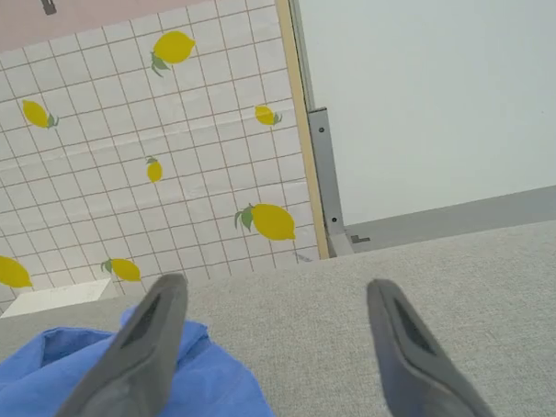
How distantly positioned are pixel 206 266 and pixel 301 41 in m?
0.512

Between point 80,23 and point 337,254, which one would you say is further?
point 337,254

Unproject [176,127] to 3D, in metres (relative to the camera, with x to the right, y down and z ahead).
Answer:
(-0.189, -0.151, 0.858)

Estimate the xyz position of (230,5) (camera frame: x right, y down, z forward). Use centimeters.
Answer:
(-8.1, -33.9, 78.8)

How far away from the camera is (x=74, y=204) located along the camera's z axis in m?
0.909

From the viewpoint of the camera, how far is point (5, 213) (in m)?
0.912

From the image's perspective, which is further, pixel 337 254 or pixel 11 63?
pixel 337 254

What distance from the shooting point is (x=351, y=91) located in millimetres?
1020

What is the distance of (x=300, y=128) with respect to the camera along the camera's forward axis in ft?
2.838

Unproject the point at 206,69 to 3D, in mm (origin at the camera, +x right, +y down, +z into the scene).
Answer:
(-127, -246, 824)

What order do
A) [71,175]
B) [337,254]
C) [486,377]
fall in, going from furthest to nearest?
[337,254]
[71,175]
[486,377]

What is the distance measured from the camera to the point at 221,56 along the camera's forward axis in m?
0.817

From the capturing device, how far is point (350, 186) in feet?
3.625

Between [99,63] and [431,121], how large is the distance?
0.704m

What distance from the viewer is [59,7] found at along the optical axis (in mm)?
776

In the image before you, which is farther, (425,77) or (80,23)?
(425,77)

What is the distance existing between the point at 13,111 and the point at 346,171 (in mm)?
708

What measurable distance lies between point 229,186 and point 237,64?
0.227 metres

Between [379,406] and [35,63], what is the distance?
830 millimetres

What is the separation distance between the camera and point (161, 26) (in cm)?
79.5

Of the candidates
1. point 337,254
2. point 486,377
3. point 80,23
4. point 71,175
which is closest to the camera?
point 486,377

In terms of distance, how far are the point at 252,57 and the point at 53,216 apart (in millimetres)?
511

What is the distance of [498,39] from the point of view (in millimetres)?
989
